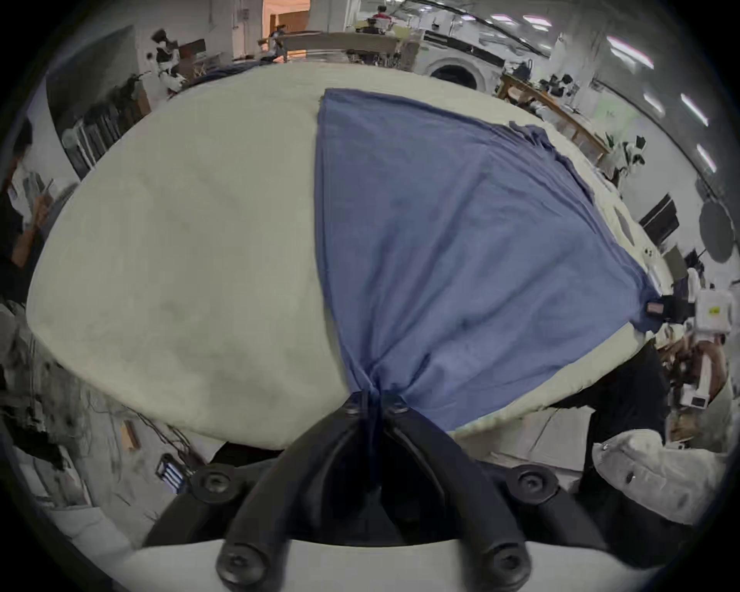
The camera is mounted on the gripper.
Which is nearer to the camera, would you say: point <428, 126> or point <256, 135>? Point <256, 135>
how far point <256, 135> from point <428, 126>
Answer in centimeters. Roughly 25.1 cm
Which of point <244, 149> and point <470, 140> is at the front, depth-wise? Point <244, 149>
Is point <278, 125> in excess of 9 cm from the lens? Yes
I'd like to know how much farther point <480, 143> is than point <216, 167> from where the camera is. Answer in centimeters. Roughly 9.8 cm
